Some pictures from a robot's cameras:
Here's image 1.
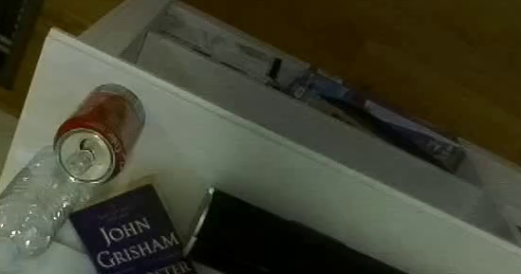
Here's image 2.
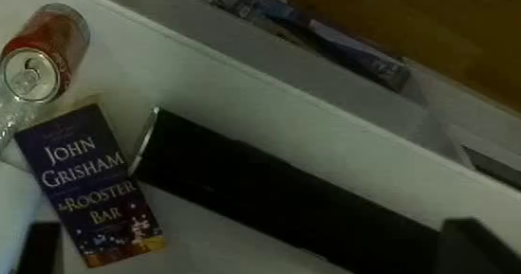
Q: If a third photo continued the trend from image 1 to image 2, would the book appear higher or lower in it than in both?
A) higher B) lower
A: A) higher
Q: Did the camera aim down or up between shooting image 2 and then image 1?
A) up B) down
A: A) up
